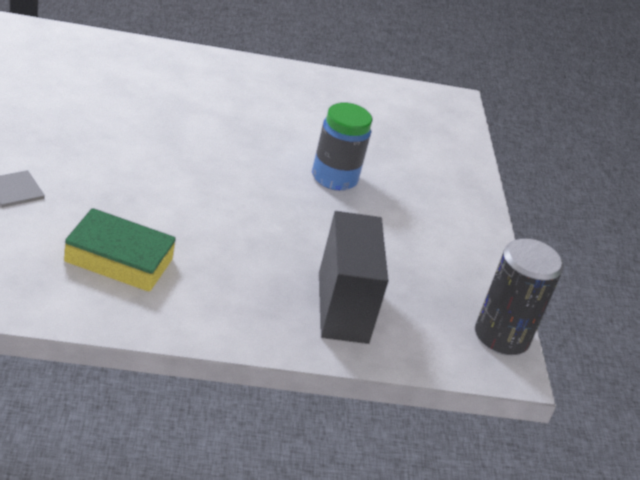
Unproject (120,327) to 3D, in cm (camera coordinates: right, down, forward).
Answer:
(-20.8, 9.1, 114.6)

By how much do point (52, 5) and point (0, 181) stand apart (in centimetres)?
219.1

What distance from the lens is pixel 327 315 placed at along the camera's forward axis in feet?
3.840

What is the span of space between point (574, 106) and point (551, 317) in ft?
3.498

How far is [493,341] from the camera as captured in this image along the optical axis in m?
1.217

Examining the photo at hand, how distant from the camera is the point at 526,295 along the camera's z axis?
116.8cm

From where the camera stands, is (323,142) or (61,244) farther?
(323,142)

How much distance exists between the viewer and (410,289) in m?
1.286

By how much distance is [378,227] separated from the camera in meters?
1.210

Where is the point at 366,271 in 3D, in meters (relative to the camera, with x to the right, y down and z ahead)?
(0.048, 0.033, 1.146)

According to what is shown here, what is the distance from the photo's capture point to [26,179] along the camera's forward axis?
4.254 feet

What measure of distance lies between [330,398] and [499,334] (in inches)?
44.11

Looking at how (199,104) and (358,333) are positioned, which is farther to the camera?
(199,104)

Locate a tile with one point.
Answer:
(19, 189)

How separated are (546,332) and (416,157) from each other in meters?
1.203

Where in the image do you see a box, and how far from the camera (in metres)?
[352,277], 1.138 metres

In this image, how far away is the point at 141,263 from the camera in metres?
1.181

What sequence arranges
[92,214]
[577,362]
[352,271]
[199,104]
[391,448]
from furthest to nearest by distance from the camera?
[577,362], [391,448], [199,104], [92,214], [352,271]

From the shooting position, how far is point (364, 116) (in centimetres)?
137.0
